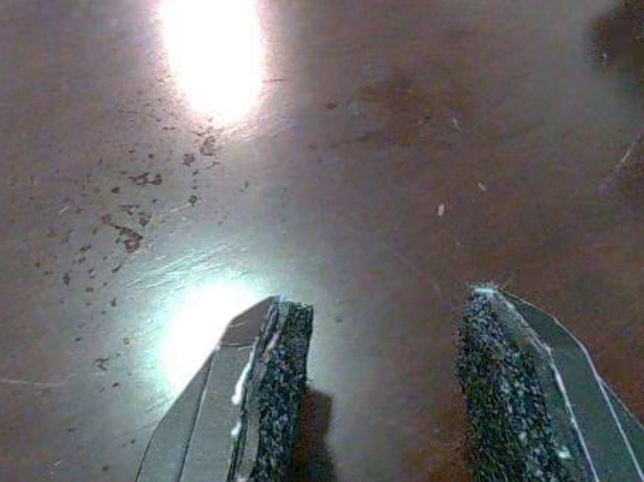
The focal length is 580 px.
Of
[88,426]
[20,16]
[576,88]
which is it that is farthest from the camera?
[20,16]

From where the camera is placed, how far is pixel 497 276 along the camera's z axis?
0.469ft

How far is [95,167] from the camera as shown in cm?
16.2

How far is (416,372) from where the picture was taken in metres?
0.13

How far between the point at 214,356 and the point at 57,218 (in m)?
0.09

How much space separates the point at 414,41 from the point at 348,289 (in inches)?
4.26

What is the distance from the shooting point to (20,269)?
0.460 feet

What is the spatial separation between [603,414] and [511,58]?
0.15m

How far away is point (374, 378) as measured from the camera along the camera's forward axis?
0.13 metres

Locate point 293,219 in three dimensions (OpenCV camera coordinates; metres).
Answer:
(-0.007, -0.006, 0.153)

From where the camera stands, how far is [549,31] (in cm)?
20.9

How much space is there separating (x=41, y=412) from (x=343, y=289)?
0.232 feet

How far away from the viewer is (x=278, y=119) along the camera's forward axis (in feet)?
0.58

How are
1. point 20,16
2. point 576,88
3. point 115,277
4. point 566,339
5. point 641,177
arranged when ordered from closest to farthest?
point 566,339 → point 115,277 → point 641,177 → point 576,88 → point 20,16

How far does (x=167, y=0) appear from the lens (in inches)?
8.65

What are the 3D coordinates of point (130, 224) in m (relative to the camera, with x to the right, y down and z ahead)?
(-0.050, -0.004, 0.150)

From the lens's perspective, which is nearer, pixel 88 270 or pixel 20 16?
pixel 88 270

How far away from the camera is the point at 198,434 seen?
0.07m

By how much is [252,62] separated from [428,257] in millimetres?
95

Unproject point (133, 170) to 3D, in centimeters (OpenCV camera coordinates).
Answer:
(-5.3, -2.0, 16.2)

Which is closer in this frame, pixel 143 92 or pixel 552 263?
pixel 552 263

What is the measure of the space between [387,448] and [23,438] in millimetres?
73

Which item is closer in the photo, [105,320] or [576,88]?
[105,320]
